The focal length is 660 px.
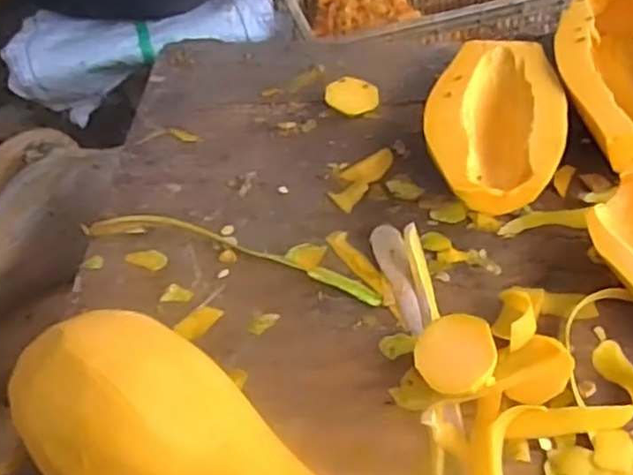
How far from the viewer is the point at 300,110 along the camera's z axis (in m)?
0.83

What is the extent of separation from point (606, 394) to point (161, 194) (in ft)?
1.65

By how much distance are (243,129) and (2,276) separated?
37.0 centimetres

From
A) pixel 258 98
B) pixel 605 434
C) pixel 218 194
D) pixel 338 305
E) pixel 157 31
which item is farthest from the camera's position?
pixel 157 31

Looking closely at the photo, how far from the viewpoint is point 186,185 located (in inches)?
30.16

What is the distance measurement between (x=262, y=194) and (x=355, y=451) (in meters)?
0.32

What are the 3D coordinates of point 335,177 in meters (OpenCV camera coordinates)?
(0.024, -0.064, 0.745)

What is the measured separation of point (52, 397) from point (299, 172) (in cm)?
37.6

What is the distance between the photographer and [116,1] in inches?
51.89

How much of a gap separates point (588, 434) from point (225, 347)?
0.32 m

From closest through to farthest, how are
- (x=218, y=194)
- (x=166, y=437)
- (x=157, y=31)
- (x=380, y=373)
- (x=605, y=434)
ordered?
1. (x=166, y=437)
2. (x=605, y=434)
3. (x=380, y=373)
4. (x=218, y=194)
5. (x=157, y=31)

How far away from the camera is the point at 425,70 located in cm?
86.5

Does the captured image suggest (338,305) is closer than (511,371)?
No

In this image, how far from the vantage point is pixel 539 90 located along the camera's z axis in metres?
0.71

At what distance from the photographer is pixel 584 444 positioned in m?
0.50

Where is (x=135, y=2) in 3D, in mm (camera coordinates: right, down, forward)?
(-311, -416, 1332)

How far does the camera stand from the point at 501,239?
25.69 inches

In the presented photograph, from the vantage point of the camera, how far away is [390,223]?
2.249 feet

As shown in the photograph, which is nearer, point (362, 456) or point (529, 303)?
point (362, 456)

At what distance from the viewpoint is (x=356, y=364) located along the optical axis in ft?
1.91

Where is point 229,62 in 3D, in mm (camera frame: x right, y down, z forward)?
(-102, -218, 906)

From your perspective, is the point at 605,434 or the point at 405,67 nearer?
the point at 605,434

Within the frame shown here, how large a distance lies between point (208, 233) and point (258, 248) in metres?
0.06
